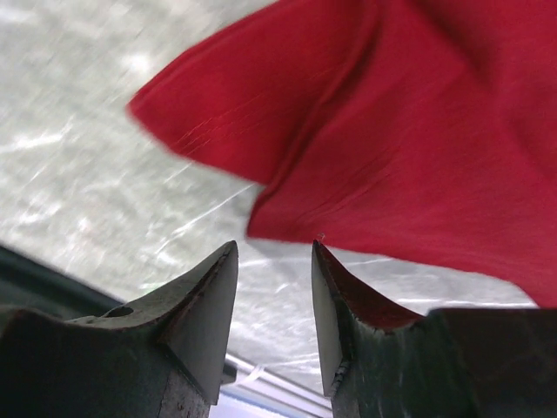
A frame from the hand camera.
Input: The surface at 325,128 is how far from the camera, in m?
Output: 0.114 metres
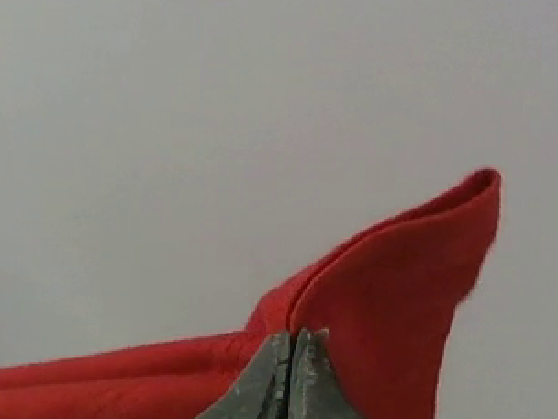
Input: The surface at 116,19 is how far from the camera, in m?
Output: 0.582 metres
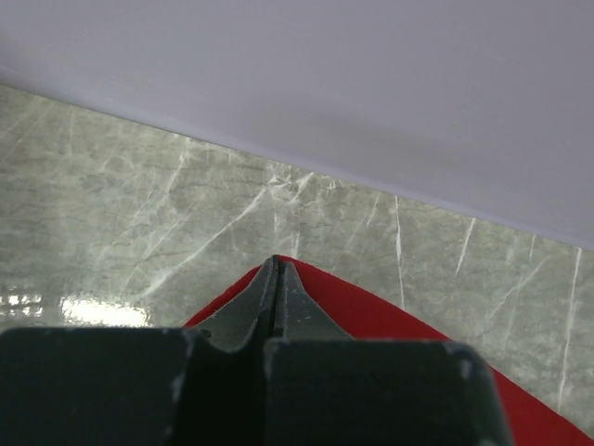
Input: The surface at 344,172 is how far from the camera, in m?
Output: 0.325 metres
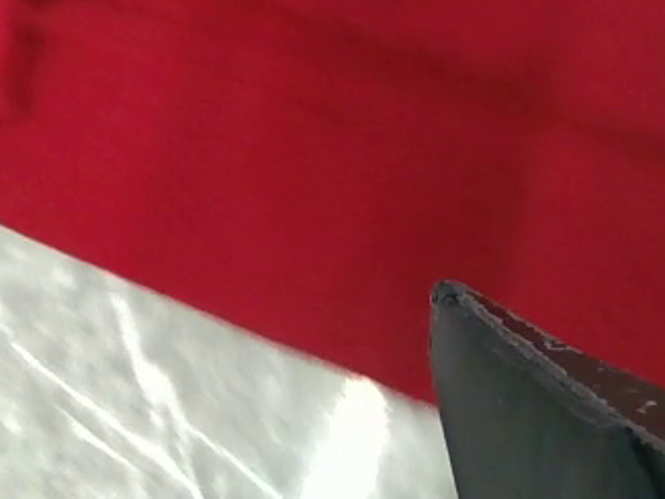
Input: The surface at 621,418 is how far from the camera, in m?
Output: 0.090 metres
